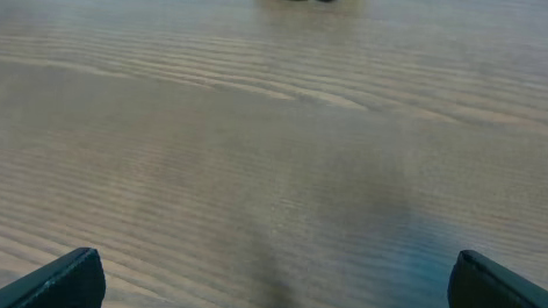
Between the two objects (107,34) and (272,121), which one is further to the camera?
(107,34)

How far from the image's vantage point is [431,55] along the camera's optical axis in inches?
13.83

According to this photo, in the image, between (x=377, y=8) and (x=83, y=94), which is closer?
(x=83, y=94)

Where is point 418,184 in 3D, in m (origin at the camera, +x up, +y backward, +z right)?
(-0.021, -0.261, 0.099)

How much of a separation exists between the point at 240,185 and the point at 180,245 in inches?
2.28

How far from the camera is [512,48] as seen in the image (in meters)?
0.35

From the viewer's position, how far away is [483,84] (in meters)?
0.32

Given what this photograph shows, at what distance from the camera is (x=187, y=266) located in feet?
0.77

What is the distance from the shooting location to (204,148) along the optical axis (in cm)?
29.4

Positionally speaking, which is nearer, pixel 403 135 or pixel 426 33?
pixel 403 135

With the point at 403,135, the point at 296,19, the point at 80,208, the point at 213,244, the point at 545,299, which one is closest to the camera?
the point at 545,299

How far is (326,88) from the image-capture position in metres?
0.33

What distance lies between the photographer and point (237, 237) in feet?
0.80

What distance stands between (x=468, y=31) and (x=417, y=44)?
0.06 m

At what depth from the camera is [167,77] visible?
35.5 centimetres

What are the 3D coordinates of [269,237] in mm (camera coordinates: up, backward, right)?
(-53, -243, -3)

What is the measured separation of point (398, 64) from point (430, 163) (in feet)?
0.38

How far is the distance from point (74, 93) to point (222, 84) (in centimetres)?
13.9

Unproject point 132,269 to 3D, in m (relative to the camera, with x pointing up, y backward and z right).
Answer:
(-0.071, -0.235, -0.087)

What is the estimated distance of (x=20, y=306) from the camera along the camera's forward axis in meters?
0.07

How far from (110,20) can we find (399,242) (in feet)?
1.29

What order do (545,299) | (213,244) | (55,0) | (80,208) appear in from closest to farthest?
(545,299)
(213,244)
(80,208)
(55,0)

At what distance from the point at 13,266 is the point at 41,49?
259 millimetres
